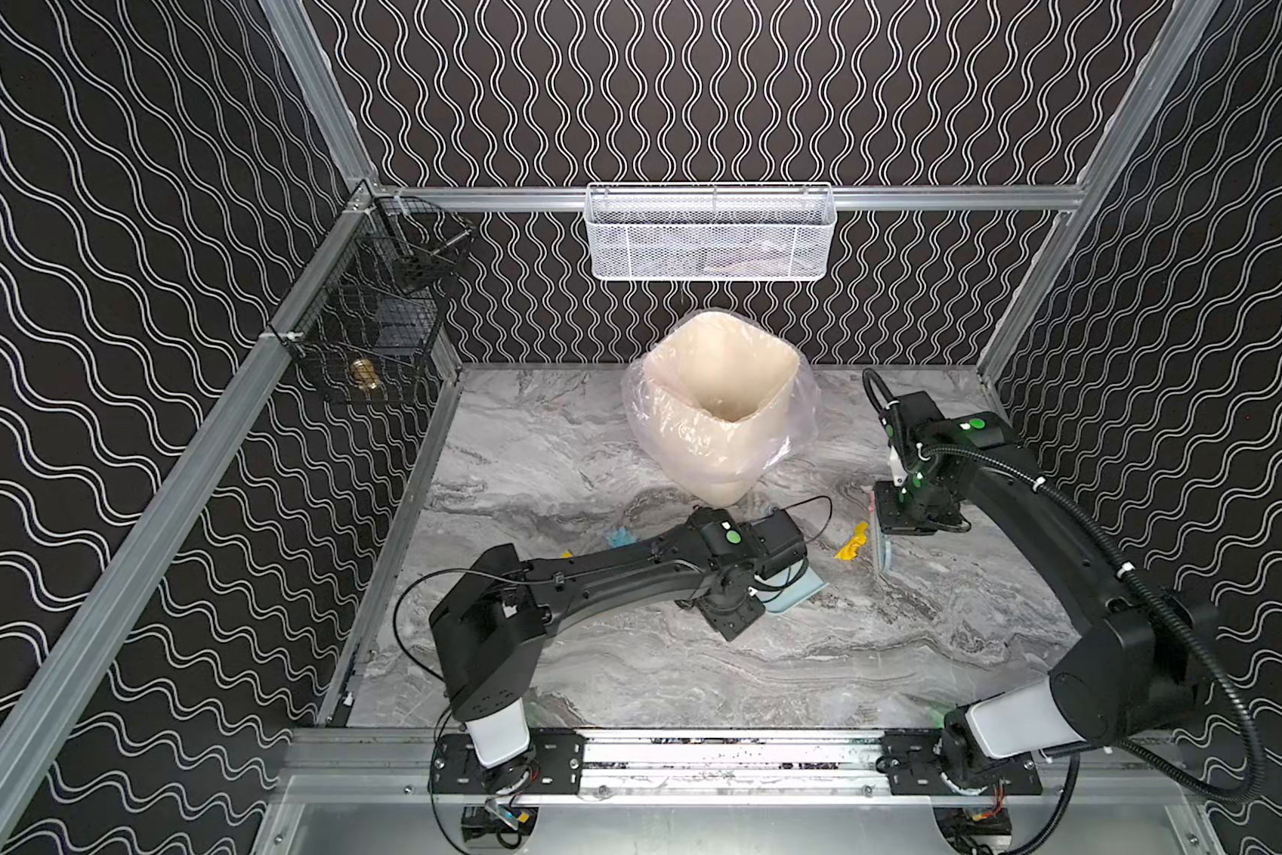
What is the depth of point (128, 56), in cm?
54.0
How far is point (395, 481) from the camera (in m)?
1.042
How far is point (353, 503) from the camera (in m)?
0.918
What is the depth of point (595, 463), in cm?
108.4
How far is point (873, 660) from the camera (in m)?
0.849
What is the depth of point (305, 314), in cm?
74.6
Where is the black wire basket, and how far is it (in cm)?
(369, 319), 94.1 cm
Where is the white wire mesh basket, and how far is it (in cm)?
(696, 233), 104.4 cm
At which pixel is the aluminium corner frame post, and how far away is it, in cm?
(288, 10), 73.3 cm
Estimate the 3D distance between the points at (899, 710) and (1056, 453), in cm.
56.1
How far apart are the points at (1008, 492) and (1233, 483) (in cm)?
39.6
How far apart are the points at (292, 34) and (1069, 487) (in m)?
1.362
